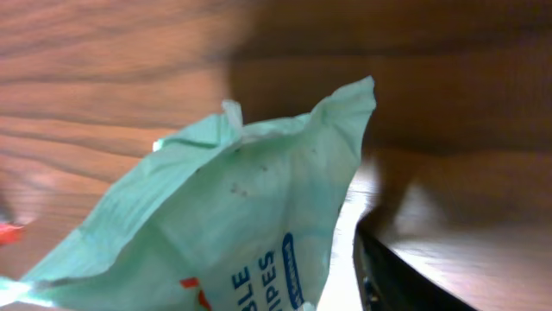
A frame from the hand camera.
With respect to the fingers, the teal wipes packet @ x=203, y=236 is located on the left.
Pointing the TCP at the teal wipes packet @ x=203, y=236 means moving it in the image up.
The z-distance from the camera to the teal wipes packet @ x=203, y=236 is 6.2 centimetres.
